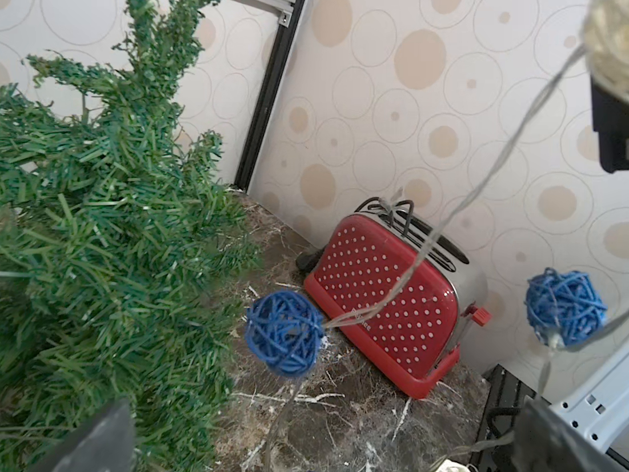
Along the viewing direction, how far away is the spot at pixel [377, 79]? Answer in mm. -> ~779 millimetres
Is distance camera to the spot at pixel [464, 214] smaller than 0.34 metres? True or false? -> False
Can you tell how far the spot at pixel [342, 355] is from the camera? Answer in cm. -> ~64.5 centimetres
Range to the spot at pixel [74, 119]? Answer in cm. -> ~24.0 centimetres
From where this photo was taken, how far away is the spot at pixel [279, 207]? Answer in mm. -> ~1009 millimetres
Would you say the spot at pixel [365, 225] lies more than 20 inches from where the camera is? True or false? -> True
